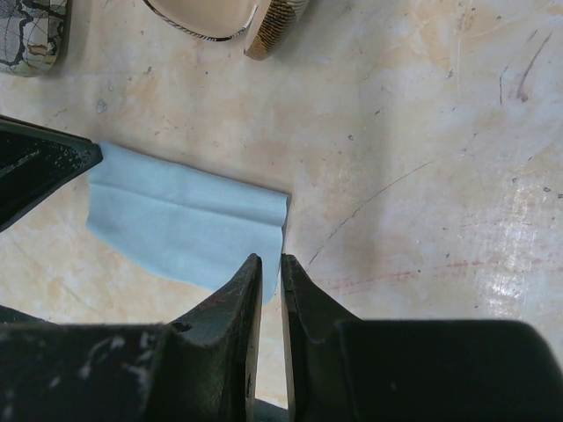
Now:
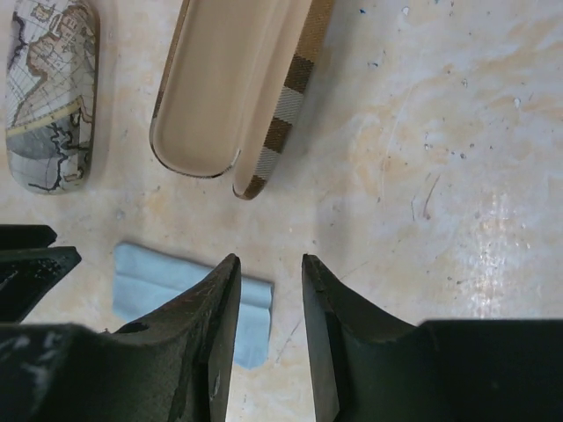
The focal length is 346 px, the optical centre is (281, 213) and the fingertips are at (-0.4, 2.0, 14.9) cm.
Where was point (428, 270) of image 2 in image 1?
[516, 177]
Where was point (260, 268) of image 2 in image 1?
[274, 173]
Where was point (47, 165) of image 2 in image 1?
[7, 28]
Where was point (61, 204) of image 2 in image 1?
[31, 94]
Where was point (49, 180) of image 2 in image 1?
[10, 50]
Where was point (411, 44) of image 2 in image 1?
out of view
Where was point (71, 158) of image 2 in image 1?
[38, 22]
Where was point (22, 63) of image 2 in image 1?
out of view
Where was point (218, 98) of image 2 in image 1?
out of view
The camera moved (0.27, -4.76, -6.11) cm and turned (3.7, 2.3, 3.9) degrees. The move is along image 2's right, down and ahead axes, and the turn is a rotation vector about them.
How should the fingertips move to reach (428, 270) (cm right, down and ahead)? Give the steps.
Same point in image 1: (516, 177)
Lens distortion: small
Without the rotation = (516, 177) rotated by (-3.7, -2.3, -3.9) degrees = (493, 185)
Parallax in y = 185 - 270 = -85 px
Pixels from centre = 185 - 213 = -28 px
Depth = (focal length * move down - pixels from centre * move ahead) / parallax = (346 * (-4.76) - (-28) * (-6.11)) / (-85) = (-1646.96 - 171.08) / (-85) = -1818.04 / (-85) = 21.4 cm
Right of the camera = (x - centre x) * depth / focal length = (428 - 281) * 21.4 / 346 = 9.1 cm
Down from the camera = (y - centre y) * depth / focal length = (270 - 213) * 21.4 / 346 = 3.5 cm
Offset = (right, down, depth) - fingertips = (9.1, 3.5, 21.4) - (-0.4, 2.0, 14.9) = (9.5, 1.5, 6.5) cm
Would the fingertips close on that exact spot? no
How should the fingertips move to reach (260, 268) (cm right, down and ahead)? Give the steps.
Same point in image 1: (274, 173)
Lens distortion: small
Without the rotation = (274, 173) rotated by (-3.7, -2.3, -3.9) degrees = (258, 196)
Parallax in y = 196 - 268 = -72 px
Pixels from centre = 196 - 213 = -17 px
Depth = (focal length * move down - pixels from centre * move ahead) / parallax = (346 * (-4.76) - (-17) * (-6.11)) / (-72) = (-1646.96 - 103.87) / (-72) = -1750.83 / (-72) = 24.3 cm
Right of the camera = (x - centre x) * depth / focal length = (260 - 281) * 24.3 / 346 = -1.5 cm
Down from the camera = (y - centre y) * depth / focal length = (268 - 213) * 24.3 / 346 = 3.9 cm
Offset = (right, down, depth) - fingertips = (-1.5, 3.9, 24.3) - (-0.4, 2.0, 14.9) = (-1.1, 1.9, 9.4) cm
Would the fingertips close on that exact spot? no
